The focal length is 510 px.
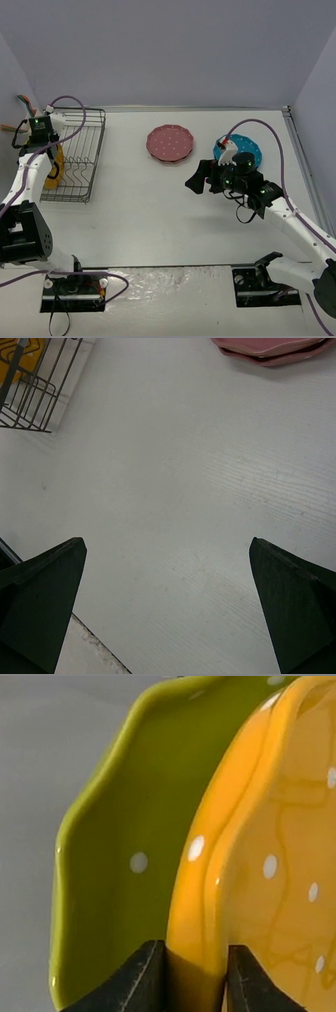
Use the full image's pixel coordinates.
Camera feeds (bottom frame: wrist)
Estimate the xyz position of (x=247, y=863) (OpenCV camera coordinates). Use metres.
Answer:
(0.026, 0.006, 0.165)

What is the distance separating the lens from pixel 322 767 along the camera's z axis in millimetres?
189

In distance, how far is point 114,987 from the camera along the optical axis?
0.348 ft

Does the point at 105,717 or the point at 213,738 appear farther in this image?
the point at 105,717

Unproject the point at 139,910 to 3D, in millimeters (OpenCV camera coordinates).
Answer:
(-10, 23, 179)

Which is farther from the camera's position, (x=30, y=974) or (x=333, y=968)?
(x=30, y=974)

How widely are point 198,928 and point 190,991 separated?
0.052 ft

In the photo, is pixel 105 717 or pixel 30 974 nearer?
pixel 30 974

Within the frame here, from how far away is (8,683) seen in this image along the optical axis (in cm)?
25.9

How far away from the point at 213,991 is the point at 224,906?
0.067 ft

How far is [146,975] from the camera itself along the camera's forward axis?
115 mm

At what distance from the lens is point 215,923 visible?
4.59 inches

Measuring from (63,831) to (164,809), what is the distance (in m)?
0.04

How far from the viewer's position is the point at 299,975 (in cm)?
19.7

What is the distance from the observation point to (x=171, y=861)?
0.611 feet

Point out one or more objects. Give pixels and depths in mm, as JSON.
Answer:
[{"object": "orange-yellow plate", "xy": [314, 874], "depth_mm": 195}]

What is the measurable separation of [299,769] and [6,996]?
0.19m

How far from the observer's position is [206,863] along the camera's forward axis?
0.393 ft
